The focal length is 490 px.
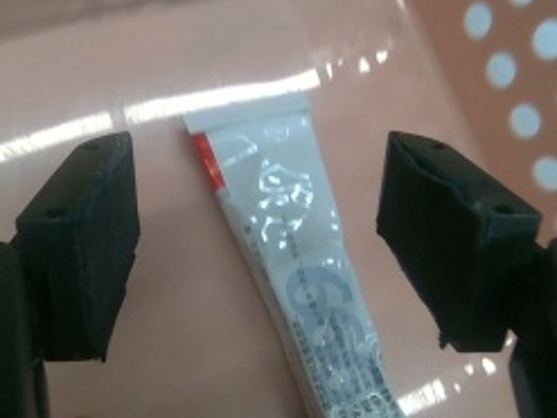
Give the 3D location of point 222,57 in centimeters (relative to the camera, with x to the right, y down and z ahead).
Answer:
(-1.6, -4.2, 13.3)

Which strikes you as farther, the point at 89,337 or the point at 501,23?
the point at 501,23

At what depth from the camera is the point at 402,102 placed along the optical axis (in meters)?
0.15

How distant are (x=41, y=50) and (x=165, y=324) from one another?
0.08 m

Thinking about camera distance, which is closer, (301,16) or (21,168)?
(21,168)

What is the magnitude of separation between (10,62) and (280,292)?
8.8cm

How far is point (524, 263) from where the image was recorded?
8.0 cm

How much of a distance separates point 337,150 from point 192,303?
0.189ft

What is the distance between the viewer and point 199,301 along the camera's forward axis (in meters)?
0.12

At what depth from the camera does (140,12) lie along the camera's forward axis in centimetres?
12.9

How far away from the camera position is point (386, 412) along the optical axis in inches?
4.44

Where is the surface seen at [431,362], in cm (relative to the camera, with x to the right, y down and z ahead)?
(4.1, 4.1, 13.6)

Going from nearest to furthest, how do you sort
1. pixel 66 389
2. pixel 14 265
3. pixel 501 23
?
pixel 14 265 < pixel 66 389 < pixel 501 23

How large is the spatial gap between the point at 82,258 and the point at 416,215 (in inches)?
2.38

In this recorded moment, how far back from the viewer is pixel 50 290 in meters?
0.07

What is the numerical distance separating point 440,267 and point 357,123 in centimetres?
6.4

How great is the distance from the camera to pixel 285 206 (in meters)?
0.12

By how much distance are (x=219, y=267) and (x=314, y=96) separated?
0.181 ft

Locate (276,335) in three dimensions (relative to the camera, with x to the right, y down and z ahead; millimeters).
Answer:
(-1, 32, 125)

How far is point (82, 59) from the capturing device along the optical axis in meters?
0.12

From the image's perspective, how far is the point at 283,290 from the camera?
11.3cm

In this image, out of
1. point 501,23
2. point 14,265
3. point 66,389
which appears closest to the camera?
point 14,265

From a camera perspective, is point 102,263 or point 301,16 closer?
point 102,263
